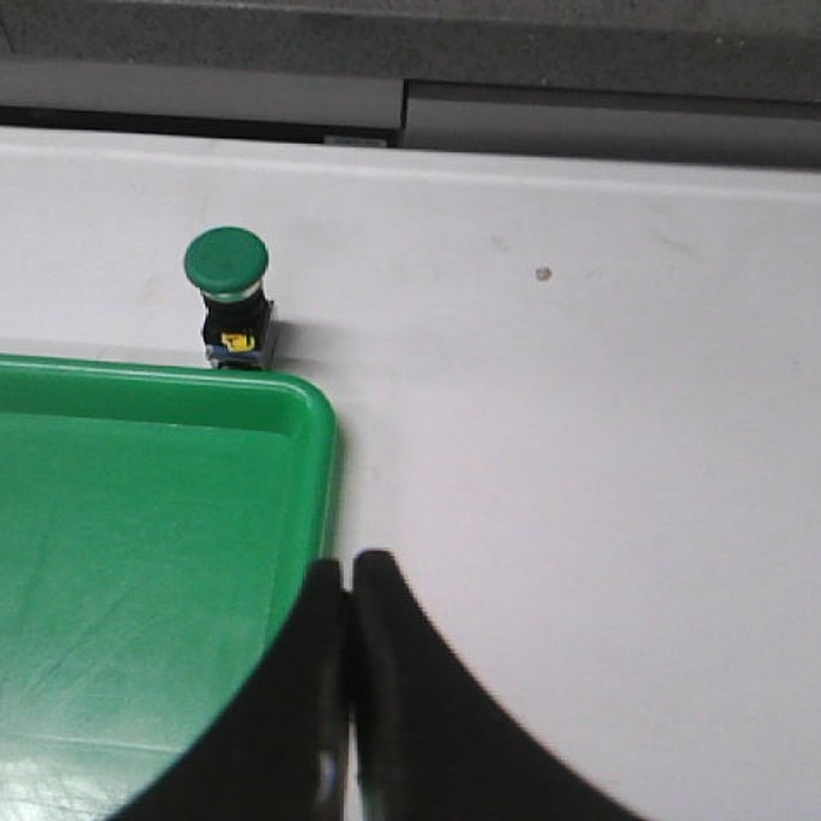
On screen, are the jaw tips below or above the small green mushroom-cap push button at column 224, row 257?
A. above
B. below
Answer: B
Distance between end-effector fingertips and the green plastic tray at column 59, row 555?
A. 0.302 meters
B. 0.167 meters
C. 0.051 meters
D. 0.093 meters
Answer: A
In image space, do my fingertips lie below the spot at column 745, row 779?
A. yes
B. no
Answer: B
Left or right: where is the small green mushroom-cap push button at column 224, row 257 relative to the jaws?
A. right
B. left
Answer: B
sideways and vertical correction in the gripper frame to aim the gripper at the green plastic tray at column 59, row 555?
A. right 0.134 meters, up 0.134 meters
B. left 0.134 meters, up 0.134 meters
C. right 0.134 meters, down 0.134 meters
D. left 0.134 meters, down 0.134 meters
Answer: D
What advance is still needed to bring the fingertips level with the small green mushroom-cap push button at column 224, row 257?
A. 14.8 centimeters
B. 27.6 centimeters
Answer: B
